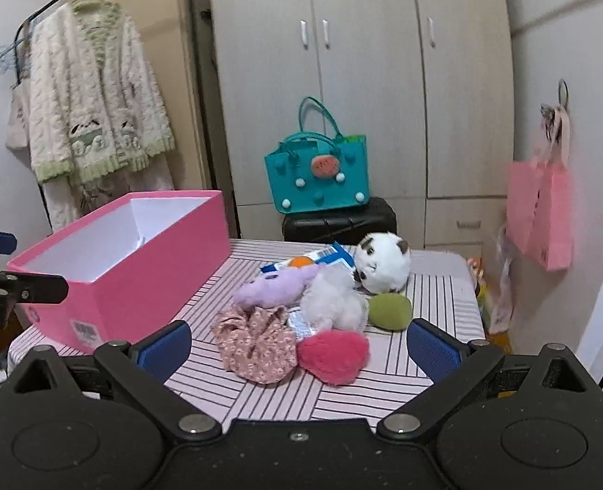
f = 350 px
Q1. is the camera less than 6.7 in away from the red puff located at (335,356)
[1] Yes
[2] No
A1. [2] No

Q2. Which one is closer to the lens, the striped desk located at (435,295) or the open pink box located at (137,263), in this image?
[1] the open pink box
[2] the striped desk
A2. [1] the open pink box

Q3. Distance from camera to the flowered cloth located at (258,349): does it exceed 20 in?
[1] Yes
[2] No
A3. [2] No

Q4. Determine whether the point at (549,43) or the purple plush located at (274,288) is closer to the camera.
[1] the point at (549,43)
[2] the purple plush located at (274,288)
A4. [2] the purple plush located at (274,288)

